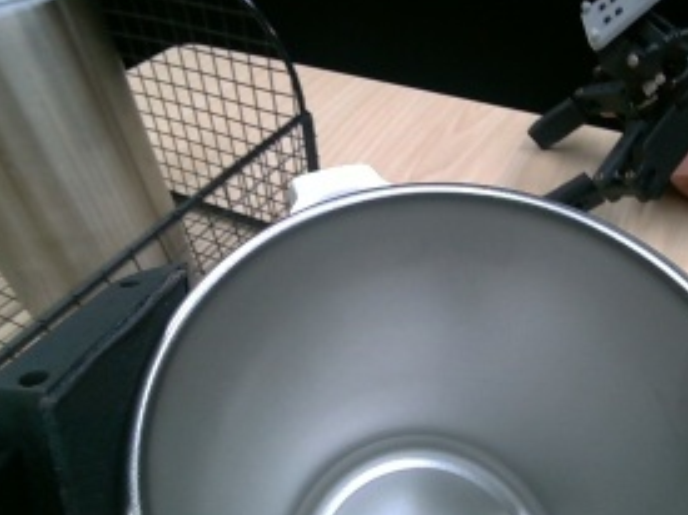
how much farther the spot at (131, 193) is than the spot at (511, 478) (metres): 0.153
the spot at (404, 163) depth beyond the spot at (113, 346) (metres): 0.349
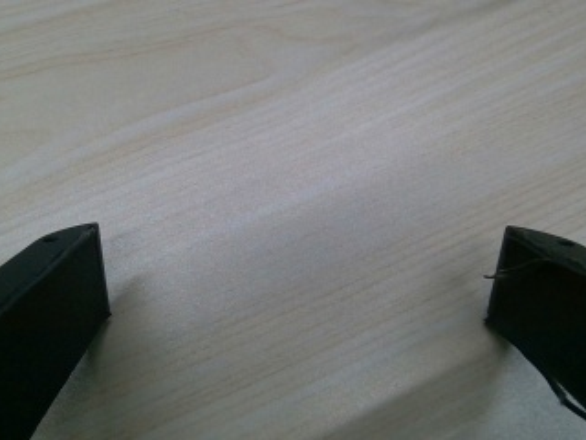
how much farther the spot at (145, 121) is than the spot at (411, 345) (metres): 0.022
the spot at (561, 121) depth beyond the spot at (552, 336) (metres): 0.059
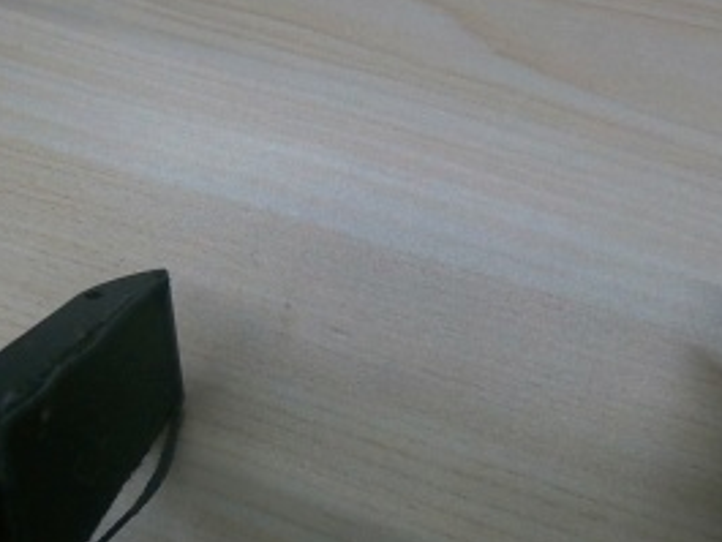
the spot at (494, 61) depth beyond the spot at (546, 439) (metres): 0.035
